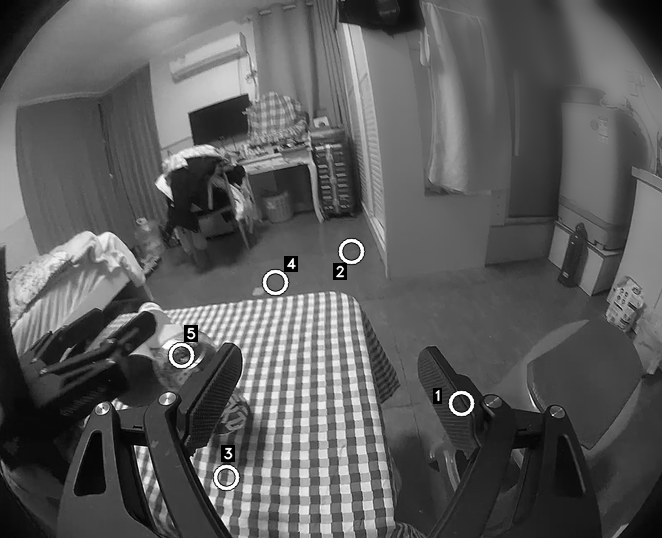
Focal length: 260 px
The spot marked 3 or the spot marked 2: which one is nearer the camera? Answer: spot marked 3
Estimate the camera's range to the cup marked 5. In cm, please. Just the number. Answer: 21
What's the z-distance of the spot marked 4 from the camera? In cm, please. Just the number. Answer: 156
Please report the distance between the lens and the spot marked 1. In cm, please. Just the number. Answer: 7
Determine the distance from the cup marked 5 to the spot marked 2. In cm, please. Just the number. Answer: 162
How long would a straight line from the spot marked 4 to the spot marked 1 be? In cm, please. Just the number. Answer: 154
